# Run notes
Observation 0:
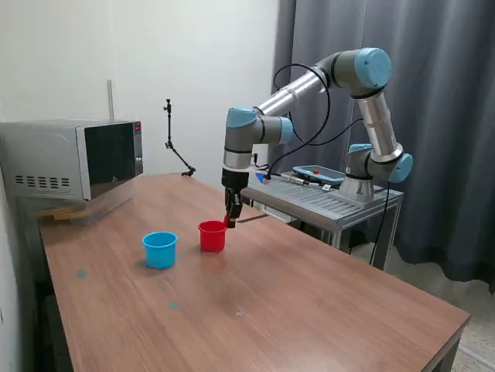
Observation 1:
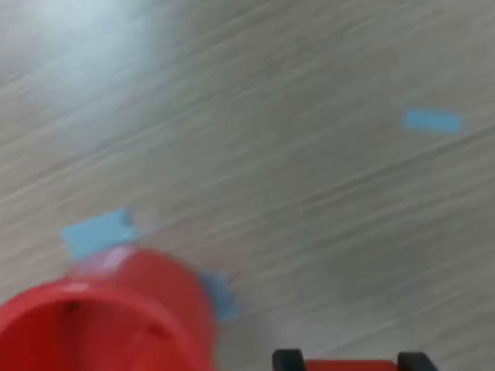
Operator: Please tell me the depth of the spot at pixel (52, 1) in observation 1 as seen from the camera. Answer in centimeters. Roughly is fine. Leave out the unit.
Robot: 26
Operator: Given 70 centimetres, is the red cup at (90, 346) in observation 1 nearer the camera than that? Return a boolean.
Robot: true
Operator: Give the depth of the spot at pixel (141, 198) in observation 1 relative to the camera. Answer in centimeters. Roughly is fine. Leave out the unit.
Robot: 28
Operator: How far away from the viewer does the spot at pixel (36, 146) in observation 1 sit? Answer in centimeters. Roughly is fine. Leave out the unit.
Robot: 27
